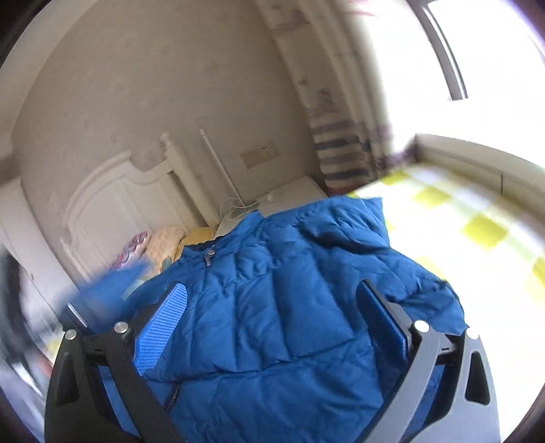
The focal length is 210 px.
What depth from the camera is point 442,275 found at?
0.483 feet

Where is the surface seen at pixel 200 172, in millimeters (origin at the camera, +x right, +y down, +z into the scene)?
(-378, -279, 1048)

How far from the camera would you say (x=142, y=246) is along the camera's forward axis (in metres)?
0.961

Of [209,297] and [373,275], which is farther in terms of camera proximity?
[209,297]

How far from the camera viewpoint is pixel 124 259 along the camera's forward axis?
0.861 metres

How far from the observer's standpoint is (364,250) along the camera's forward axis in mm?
180

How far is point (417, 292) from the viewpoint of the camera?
117mm

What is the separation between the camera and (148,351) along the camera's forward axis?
0.062 m

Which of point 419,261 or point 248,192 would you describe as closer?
point 419,261

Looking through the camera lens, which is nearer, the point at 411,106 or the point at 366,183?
the point at 411,106

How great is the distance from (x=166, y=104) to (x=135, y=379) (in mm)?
1205

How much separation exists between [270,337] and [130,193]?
4.166ft

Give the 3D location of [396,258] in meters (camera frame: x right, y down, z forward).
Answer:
(0.101, 0.027, 0.151)

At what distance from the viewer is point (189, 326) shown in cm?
18.4

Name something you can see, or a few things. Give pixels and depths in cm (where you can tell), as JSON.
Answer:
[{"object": "headboard", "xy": [112, 194], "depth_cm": 104.3}, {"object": "bed", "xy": [477, 231]}]

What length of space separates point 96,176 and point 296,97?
1287 millimetres

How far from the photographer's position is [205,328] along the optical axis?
175 mm

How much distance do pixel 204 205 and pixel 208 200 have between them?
33 mm
